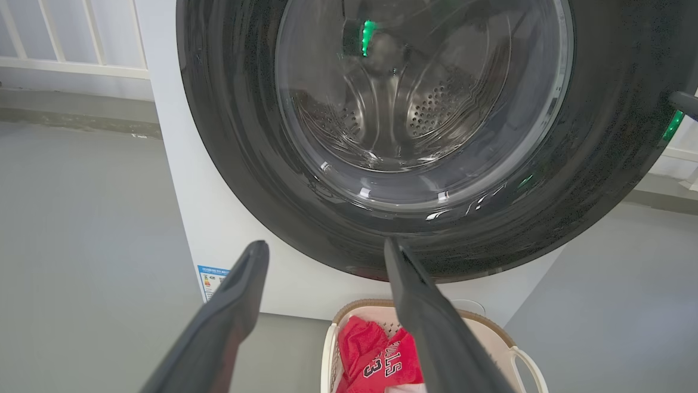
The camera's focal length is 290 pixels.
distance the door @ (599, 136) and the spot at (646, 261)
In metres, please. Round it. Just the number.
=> 0.90
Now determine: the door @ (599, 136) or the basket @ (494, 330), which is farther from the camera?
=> basket
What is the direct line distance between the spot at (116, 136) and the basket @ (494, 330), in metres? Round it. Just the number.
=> 1.26
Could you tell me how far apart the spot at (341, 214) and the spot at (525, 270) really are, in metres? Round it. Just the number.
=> 0.31
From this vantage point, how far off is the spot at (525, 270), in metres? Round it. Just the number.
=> 0.46
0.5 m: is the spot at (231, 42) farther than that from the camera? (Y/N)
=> N
